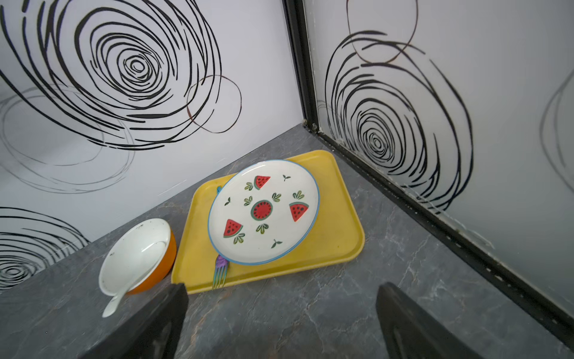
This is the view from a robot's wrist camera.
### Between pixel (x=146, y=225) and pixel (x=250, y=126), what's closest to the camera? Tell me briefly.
Should be pixel (x=146, y=225).

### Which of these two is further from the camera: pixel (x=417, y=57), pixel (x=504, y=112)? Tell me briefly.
It's pixel (x=417, y=57).

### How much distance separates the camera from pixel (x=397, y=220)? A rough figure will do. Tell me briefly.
It's 30 cm away.

